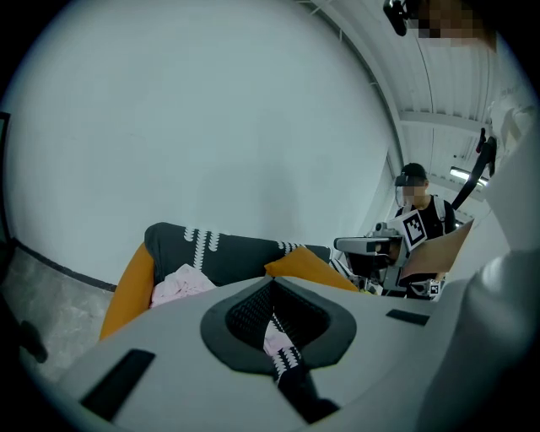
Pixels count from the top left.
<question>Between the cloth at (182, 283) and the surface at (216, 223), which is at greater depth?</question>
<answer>the surface at (216, 223)</answer>
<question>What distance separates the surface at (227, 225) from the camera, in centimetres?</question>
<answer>66.4 cm</answer>
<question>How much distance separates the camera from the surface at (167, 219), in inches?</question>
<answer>19.6 in</answer>
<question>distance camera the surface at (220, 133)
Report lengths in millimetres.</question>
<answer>520 mm</answer>
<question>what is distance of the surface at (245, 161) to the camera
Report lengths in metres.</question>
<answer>0.625 m</answer>
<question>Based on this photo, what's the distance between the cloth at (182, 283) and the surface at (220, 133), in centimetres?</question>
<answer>70.0 cm</answer>
